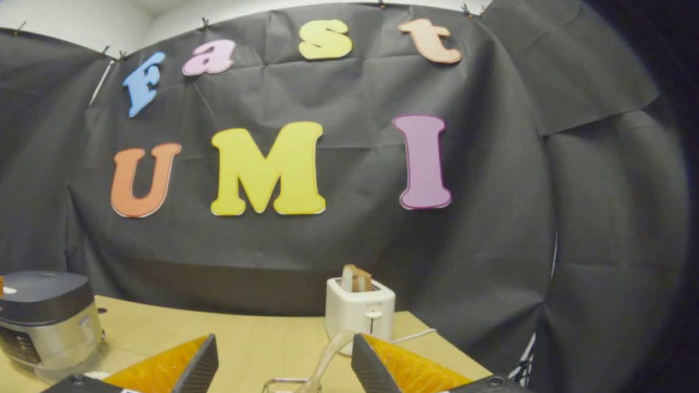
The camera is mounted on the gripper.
the point at (457,301) camera range (inches)	27.8
3D dist the point at (483,300) to the point at (370,242) (inches)	15.7
the point at (370,242) distance from viewpoint (inches)	29.8
depth to the point at (166,185) (inches)	31.9
estimated depth of the point at (480,281) (inches)	27.8
